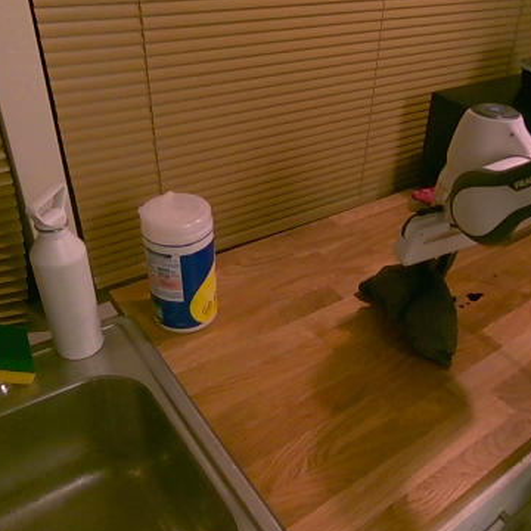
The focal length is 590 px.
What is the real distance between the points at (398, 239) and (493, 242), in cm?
18.8
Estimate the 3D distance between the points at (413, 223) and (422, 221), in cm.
1.6
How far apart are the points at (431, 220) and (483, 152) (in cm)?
13.4
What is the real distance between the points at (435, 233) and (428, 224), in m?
0.03
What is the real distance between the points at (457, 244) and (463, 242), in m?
0.01
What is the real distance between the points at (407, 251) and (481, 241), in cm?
16.2
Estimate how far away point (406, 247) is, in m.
0.89
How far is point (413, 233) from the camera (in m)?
0.87
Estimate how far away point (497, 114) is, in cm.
78.6
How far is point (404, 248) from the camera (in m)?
0.89
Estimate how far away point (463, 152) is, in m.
0.82
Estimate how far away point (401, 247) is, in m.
0.89
